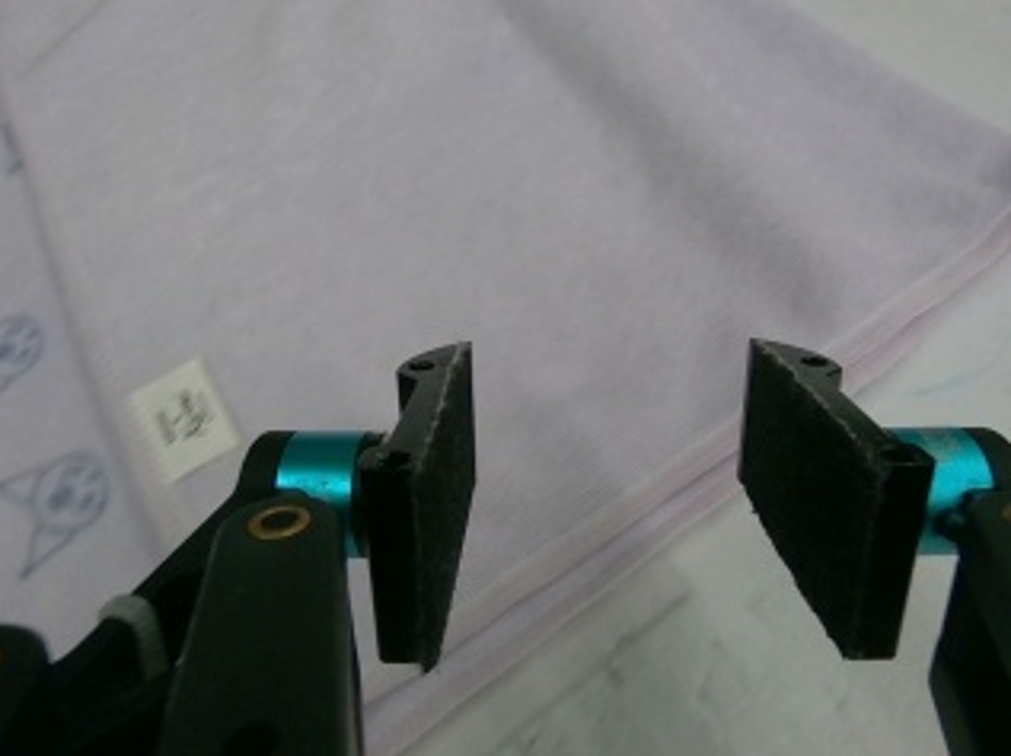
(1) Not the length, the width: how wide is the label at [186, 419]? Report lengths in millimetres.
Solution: 21 mm
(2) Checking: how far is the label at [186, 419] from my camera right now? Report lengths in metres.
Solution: 0.173 m
